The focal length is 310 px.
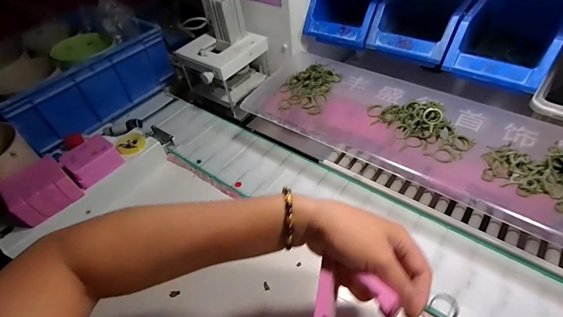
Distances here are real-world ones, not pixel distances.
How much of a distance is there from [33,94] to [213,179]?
0.319 m

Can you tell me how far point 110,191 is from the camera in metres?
0.485

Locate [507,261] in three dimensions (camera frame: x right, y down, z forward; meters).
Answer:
(0.278, 0.128, 0.367)

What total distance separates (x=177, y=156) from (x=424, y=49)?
43.8 cm

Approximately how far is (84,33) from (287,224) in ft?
2.163

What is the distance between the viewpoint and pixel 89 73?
0.577 meters

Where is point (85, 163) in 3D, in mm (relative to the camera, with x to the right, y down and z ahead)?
(-283, 8, 458)

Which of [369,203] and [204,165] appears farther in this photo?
[204,165]

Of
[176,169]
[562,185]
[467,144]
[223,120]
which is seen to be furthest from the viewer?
[223,120]

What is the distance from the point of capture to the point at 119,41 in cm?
63.5

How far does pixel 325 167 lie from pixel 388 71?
345 mm

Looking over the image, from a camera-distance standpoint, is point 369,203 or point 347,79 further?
point 347,79

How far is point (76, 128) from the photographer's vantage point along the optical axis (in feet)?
1.999

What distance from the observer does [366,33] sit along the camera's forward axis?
1.656 feet

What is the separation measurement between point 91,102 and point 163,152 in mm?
189

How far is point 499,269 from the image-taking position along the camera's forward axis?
361 mm

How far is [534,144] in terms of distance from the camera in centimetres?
37.0

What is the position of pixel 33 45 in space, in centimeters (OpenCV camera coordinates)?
(-48.9, -22.1, 63.9)

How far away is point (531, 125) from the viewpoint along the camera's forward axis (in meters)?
0.391

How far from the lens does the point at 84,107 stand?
0.602 metres

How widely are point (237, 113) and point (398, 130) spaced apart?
328 millimetres

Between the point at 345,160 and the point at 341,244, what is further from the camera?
the point at 345,160

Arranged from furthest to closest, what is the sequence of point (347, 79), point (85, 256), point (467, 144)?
1. point (347, 79)
2. point (467, 144)
3. point (85, 256)
